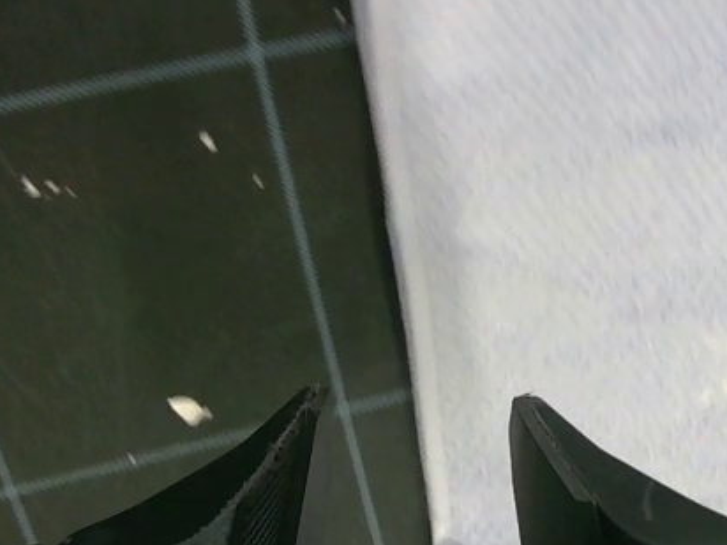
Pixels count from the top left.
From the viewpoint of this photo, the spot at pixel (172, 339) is 213 millimeters away.
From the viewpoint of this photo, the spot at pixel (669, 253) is 215 millimeters away.
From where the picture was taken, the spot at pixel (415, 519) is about 225 millimeters away.
